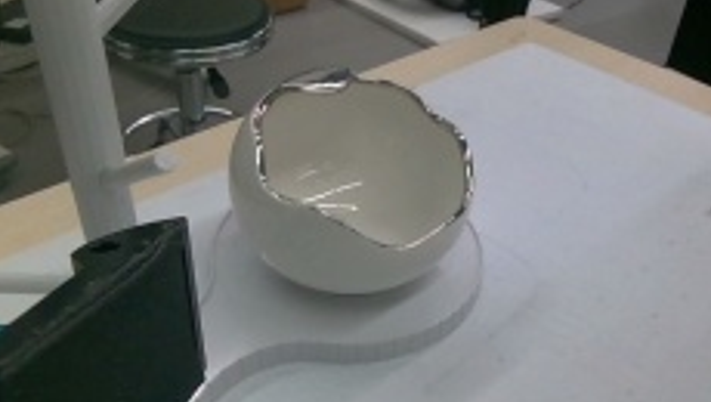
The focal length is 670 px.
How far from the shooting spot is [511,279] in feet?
1.381

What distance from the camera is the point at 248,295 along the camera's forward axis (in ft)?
1.262

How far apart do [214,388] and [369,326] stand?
0.277 ft

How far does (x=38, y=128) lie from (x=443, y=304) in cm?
160.2

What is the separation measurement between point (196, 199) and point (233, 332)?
5.71 inches

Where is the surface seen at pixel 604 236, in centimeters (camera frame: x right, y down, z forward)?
(17.9, 2.6, 46.3)

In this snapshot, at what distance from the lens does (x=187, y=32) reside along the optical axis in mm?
1194

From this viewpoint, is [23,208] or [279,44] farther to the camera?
[279,44]

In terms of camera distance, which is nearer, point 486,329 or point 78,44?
point 78,44

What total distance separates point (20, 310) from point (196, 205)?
0.414ft

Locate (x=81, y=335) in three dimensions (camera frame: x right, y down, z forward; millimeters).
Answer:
(-25, 12, 65)

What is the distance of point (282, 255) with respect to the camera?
1.136 ft

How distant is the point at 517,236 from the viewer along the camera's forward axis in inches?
18.08

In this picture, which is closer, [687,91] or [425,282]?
[425,282]

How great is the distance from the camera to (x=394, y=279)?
13.90 inches

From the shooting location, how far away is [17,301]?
397 mm

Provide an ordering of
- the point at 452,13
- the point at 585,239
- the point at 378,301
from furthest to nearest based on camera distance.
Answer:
the point at 452,13
the point at 585,239
the point at 378,301

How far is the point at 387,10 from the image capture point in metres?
2.440

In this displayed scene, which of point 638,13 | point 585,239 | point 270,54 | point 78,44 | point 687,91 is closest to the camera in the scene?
point 78,44

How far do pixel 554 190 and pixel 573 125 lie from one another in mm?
118

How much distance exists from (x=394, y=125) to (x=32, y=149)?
1460mm

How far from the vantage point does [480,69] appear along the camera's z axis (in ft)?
2.243

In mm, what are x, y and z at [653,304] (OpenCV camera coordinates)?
(191, 67, 406)
